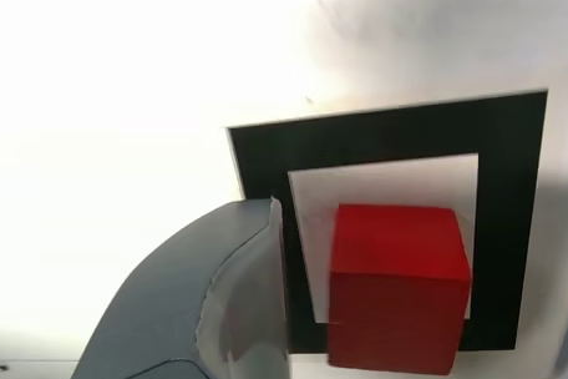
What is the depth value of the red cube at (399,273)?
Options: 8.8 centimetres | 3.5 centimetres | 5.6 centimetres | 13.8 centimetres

13.8 centimetres

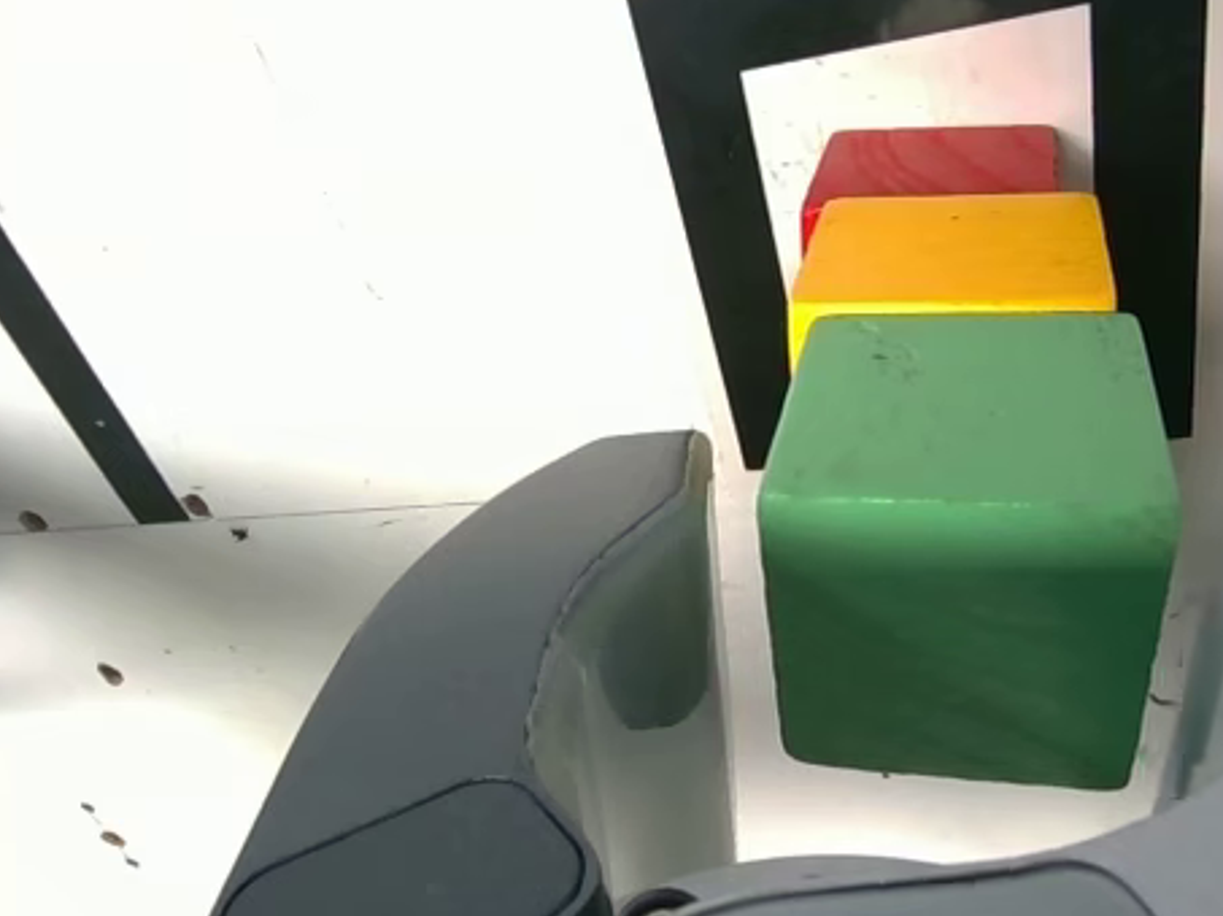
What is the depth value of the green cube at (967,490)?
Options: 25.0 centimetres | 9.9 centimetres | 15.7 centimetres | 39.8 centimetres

9.9 centimetres

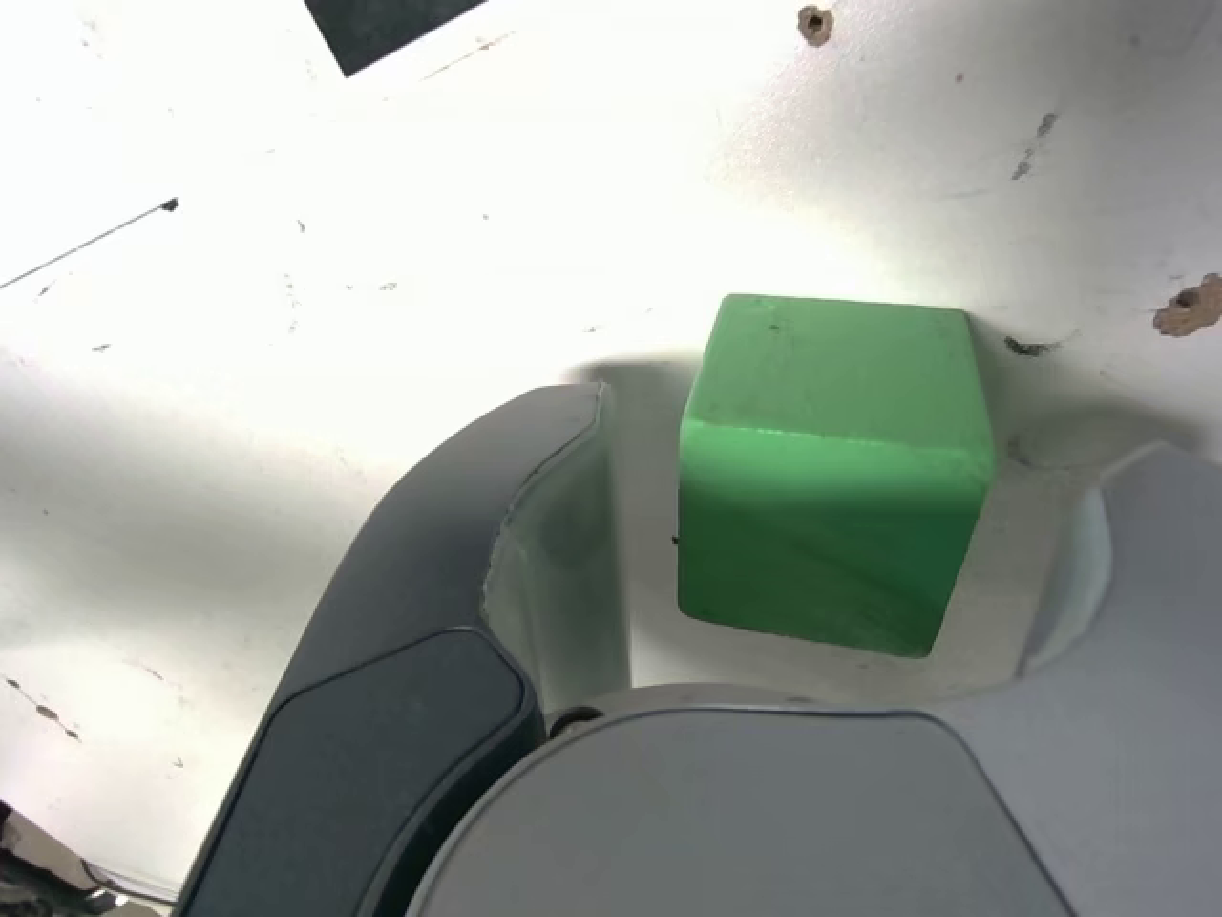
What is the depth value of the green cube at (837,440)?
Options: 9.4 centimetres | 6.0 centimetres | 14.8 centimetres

9.4 centimetres

